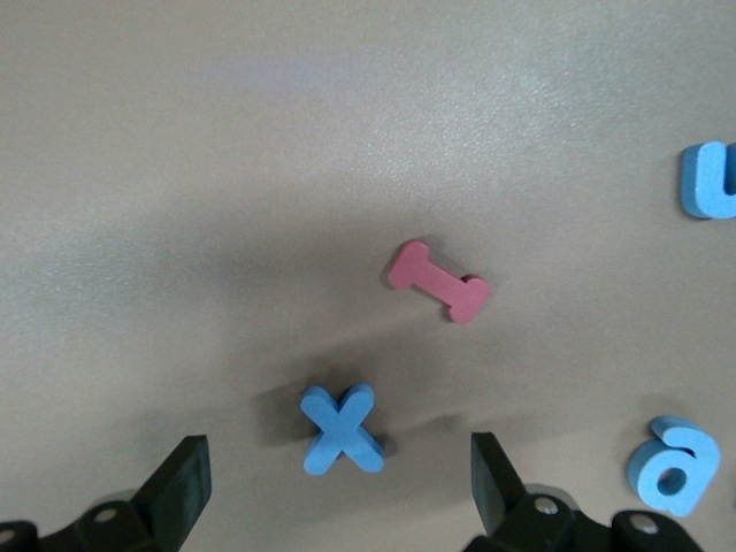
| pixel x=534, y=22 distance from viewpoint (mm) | 137 |
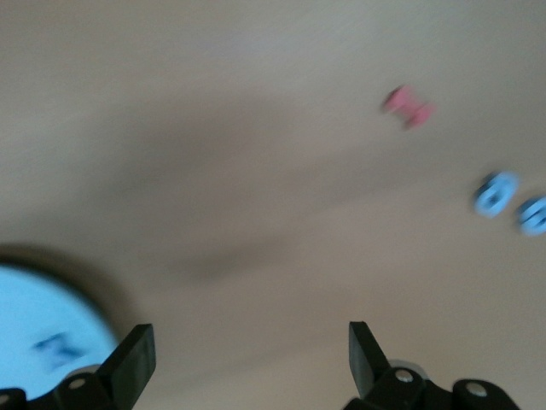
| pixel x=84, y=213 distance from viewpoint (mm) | 262 |
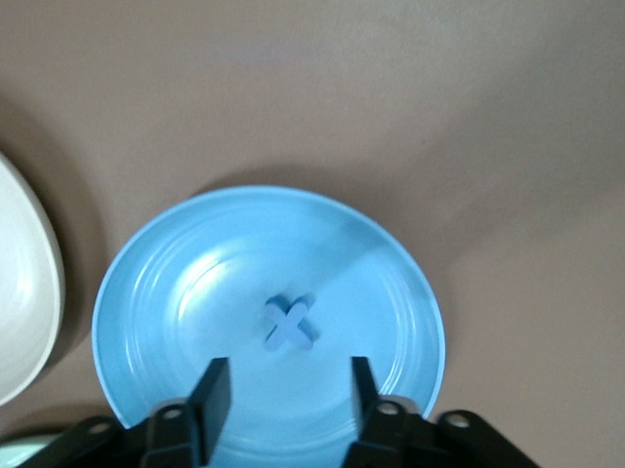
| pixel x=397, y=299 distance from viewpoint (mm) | 212 |
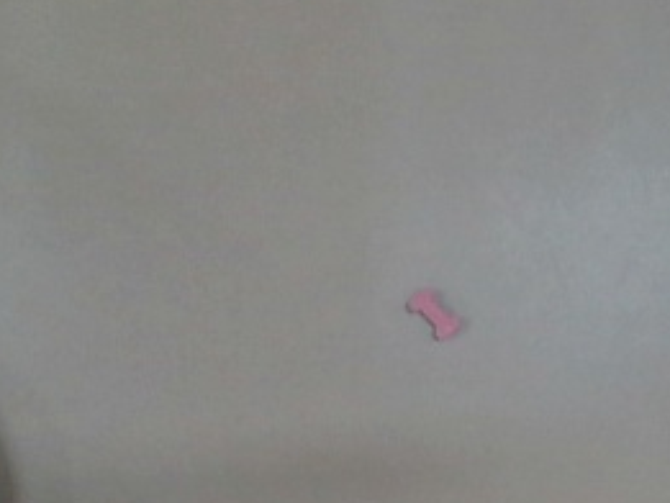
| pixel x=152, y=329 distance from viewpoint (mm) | 628 |
